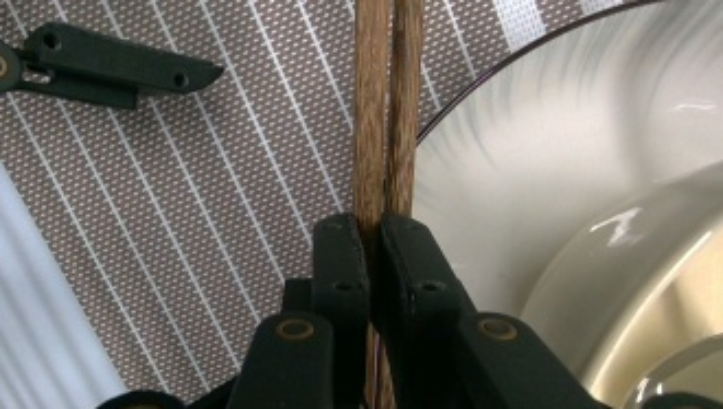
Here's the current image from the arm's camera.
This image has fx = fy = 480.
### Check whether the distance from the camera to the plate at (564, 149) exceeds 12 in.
No.

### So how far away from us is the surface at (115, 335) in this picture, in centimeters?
Around 14.6 cm.

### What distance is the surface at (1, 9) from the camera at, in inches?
Around 5.2 in.

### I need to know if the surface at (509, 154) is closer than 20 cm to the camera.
Yes.

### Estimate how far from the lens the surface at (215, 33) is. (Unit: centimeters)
Around 13.7 cm.

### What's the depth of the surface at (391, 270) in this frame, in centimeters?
Around 8.1 cm.

